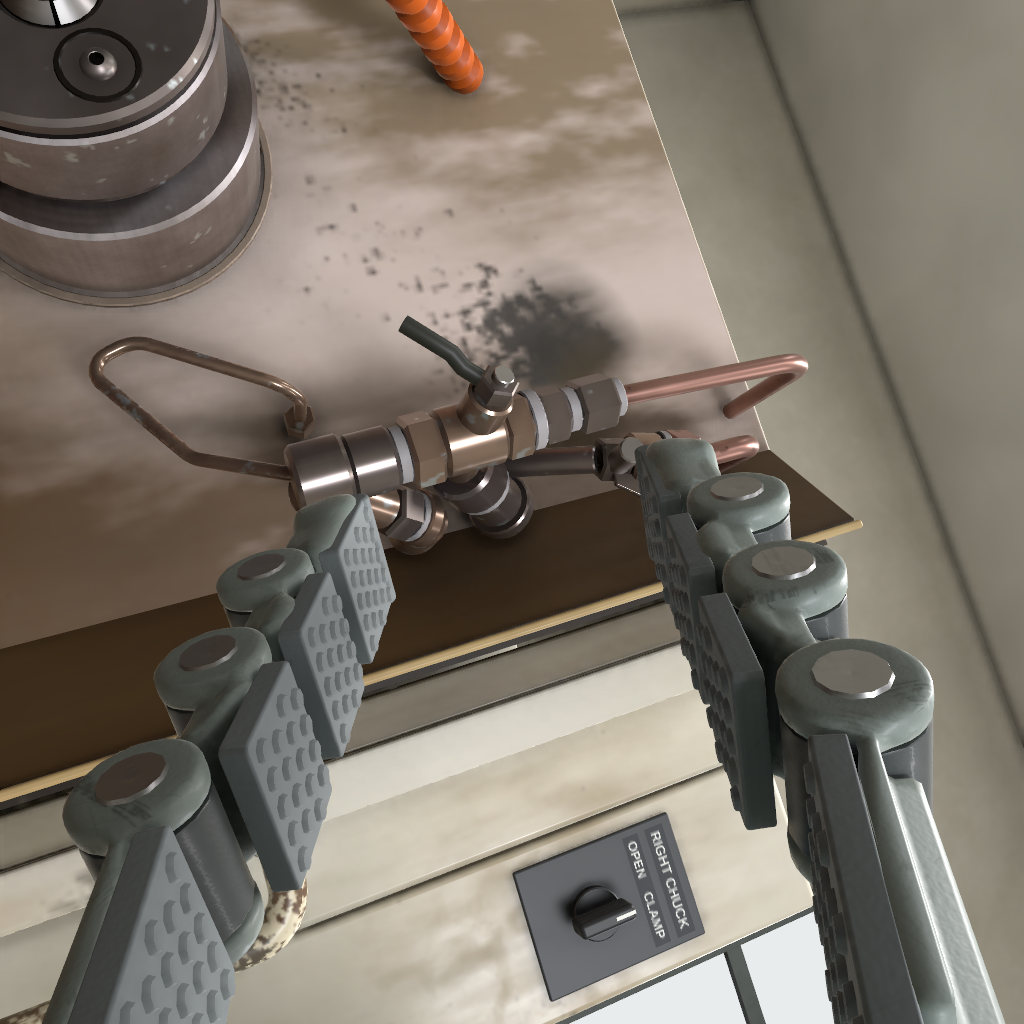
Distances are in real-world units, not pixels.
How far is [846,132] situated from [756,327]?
540 millimetres

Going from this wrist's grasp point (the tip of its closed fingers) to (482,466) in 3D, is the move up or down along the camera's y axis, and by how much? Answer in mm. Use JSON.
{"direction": "up", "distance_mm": 27}

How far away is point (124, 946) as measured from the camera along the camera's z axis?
77 millimetres

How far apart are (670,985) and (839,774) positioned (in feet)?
6.97

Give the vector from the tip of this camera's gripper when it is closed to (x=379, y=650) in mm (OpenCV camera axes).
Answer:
(-53, 46, 212)

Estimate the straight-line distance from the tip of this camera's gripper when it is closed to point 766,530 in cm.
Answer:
4.3

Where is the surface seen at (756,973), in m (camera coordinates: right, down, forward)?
(0.540, 1.019, 1.980)

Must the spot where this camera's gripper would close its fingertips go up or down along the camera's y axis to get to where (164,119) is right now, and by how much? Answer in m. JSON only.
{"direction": "up", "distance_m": 0.151}

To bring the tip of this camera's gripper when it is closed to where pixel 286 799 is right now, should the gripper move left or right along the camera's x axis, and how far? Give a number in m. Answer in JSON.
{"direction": "left", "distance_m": 0.026}

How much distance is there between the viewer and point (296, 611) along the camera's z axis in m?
0.13

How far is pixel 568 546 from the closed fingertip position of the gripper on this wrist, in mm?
262

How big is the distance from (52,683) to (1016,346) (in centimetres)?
211.7

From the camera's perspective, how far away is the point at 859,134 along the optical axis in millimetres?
2242

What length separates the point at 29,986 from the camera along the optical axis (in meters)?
0.49

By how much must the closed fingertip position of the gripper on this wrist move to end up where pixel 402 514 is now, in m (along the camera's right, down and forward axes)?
(-0.043, -0.009, 0.209)

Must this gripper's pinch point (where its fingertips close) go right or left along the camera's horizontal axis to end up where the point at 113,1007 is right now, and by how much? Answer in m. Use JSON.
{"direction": "left", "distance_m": 0.031}

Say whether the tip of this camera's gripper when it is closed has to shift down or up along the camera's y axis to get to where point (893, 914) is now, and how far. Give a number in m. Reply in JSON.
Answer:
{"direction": "down", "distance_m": 0.020}

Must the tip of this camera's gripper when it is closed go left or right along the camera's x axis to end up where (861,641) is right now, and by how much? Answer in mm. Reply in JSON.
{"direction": "right", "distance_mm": 37}

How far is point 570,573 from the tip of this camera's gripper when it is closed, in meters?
0.25

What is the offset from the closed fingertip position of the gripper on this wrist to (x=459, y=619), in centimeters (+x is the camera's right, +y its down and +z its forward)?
(-2.1, 3.5, 22.5)
